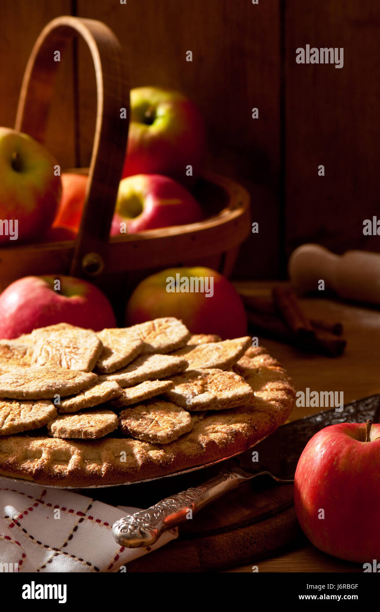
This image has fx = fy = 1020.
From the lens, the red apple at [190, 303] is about 74 cm away.
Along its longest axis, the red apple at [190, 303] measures 8 cm.
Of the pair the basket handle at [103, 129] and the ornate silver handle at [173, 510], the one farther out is the basket handle.
